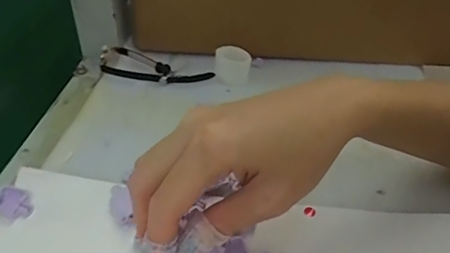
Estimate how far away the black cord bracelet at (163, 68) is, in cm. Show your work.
Opposite edges: (102, 48), (214, 76)
Actual size ≈ 10.8 cm
Size in the image = √((214 − 102)² + (76 − 48)²) = 115 px
Focal length ≈ 450 px
Depth = focal length × actual size / size in the image = 450 × 10.8 / 115 = 42.3 cm
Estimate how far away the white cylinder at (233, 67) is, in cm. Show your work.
Opposite edges: (233, 45), (233, 85)
Actual size ≈ 3.7 cm
Size in the image = 85 − 45 = 40 px
Depth = focal length × actual size / size in the image = 450 × 3.7 / 40 = 41.6 cm
